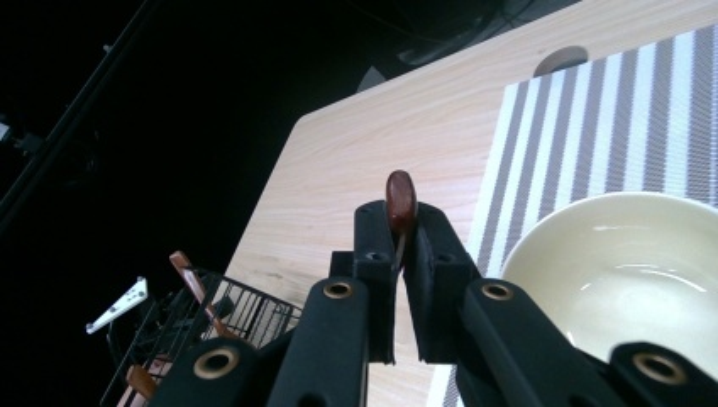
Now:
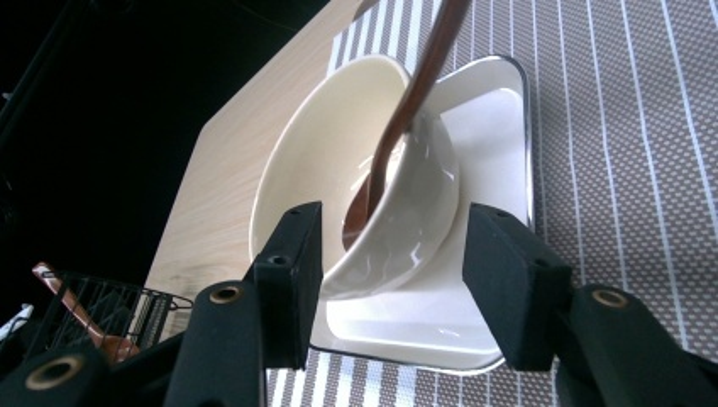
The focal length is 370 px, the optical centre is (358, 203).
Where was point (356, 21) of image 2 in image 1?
[540, 77]
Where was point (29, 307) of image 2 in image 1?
[144, 281]
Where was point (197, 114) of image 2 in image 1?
[269, 90]
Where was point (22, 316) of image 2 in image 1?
[141, 290]
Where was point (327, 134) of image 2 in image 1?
[579, 236]
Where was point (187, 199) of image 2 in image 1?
[281, 193]
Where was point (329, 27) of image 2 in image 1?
[495, 69]
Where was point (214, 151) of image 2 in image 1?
[319, 153]
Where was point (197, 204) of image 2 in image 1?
[299, 204]
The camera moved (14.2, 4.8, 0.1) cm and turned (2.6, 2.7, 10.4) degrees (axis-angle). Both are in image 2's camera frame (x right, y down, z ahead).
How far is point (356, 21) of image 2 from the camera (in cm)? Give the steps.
Same point in image 1: (540, 77)
Lens distortion: small
Without the rotation = (540, 77) rotated by (-2.6, -2.7, -10.4) degrees = (493, 70)
Disparity in x = 493 - 356 = 137 px
Pixels from centre = 493 - 358 = 135 px
Depth = (focal length × move right - pixels from centre × move ahead) / disparity = (370 × 14.2 - 135 × 0.1) / 137 = (5254 - 13.5) / 137 = 5240.5 / 137 = 38.3 cm
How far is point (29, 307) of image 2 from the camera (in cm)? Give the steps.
Same point in image 1: (144, 281)
Lens distortion: small
Without the rotation = (144, 281) rotated by (-2.6, -2.7, -10.4) degrees = (137, 342)
Disparity in x = 137 - 29 = 108 px
Pixels from centre = 137 - 358 = -221 px
Depth = (focal length × move right - pixels from centre × move ahead) / disparity = (370 × 14.2 - (-221) × 0.1) / 108 = (5254 - (-22.1)) / 108 = 5276.1 / 108 = 48.9 cm
